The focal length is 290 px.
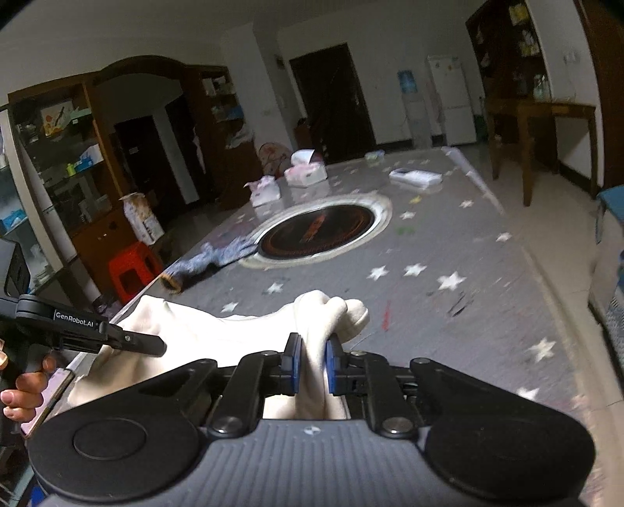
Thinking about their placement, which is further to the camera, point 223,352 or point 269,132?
point 269,132

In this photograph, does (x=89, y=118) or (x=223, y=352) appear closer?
(x=223, y=352)

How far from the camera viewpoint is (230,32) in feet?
10.328

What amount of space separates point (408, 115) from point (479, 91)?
1301 millimetres

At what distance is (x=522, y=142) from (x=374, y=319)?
2.038 meters

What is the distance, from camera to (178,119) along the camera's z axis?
396.4cm

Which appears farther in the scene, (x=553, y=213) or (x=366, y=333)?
(x=553, y=213)

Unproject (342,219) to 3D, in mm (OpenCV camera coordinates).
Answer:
(60, -98, 558)

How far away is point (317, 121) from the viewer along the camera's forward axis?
174.60 inches

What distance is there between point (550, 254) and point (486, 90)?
363.1cm

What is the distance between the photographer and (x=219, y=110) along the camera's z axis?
11.239ft

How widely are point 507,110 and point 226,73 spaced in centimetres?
379.8

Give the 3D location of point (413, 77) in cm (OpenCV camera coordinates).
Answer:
(160.2, -302.2, 362.8)

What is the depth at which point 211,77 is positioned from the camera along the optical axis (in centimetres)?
327.0

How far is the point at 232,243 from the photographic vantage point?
589 millimetres

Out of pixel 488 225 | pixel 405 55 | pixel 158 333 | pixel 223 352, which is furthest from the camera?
pixel 405 55

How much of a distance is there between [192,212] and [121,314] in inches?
176.19

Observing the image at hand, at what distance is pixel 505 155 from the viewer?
276.6 cm

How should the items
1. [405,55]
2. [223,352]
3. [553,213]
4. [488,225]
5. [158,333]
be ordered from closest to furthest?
[223,352]
[158,333]
[488,225]
[553,213]
[405,55]

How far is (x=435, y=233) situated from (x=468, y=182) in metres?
0.254

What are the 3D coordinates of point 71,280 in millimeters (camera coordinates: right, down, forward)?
(-1563, 73, 1408)

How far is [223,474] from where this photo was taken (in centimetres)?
4.0

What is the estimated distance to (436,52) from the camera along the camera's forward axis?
3256 mm
